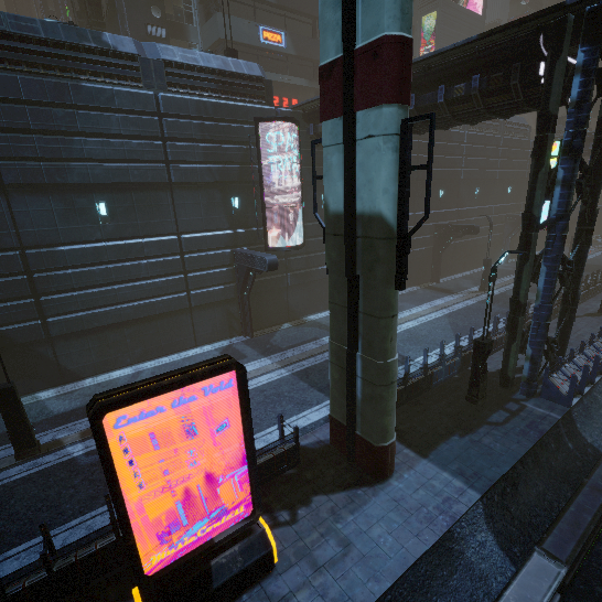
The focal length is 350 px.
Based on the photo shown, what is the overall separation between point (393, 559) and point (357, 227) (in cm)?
735

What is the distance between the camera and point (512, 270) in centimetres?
3301

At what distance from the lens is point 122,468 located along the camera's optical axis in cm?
1063

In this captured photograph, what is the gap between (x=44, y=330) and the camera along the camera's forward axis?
1507 cm

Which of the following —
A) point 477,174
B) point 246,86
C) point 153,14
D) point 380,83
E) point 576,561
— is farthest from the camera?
point 477,174

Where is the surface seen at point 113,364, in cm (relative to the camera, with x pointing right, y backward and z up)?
(-889, -1700, -304)

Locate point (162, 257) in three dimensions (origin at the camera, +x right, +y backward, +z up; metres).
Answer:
(-6.59, -17.30, 2.05)

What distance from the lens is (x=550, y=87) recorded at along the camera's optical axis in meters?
10.6

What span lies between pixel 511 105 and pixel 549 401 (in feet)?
34.9

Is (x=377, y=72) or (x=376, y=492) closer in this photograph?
(x=377, y=72)

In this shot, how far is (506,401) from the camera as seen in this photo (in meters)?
12.7

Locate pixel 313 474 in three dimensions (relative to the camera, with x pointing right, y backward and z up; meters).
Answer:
(0.37, -9.84, -4.97)

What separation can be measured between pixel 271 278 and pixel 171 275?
562 cm

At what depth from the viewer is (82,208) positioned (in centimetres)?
1519

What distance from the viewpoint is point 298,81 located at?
98.3ft

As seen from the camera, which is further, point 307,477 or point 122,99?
point 122,99

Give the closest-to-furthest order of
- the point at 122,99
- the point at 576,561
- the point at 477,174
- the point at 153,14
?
the point at 576,561 < the point at 122,99 < the point at 153,14 < the point at 477,174

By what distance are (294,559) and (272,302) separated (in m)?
15.2

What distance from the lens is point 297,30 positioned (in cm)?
2943

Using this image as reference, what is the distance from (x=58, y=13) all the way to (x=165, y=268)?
132ft

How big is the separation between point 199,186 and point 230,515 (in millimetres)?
14939

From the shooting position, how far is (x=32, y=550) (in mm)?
8184

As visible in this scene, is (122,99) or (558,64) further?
(122,99)
